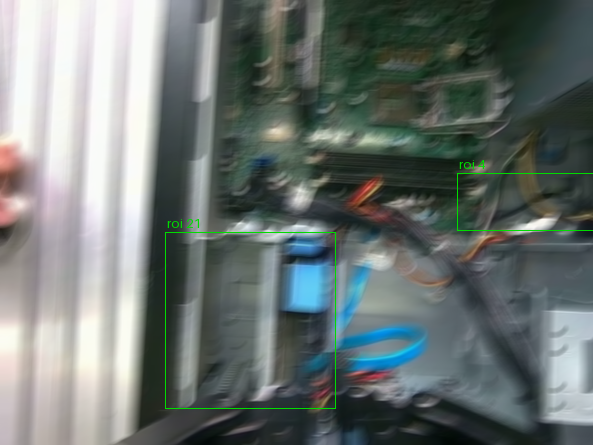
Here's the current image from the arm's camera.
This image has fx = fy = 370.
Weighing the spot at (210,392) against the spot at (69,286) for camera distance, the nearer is the spot at (210,392).
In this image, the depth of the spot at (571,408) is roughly 196 mm.
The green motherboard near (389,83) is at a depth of 351 mm.
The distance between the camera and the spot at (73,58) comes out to 372 mm.
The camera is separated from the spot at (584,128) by 321 mm.
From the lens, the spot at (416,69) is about 345 mm away.
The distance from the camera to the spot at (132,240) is 365 mm.
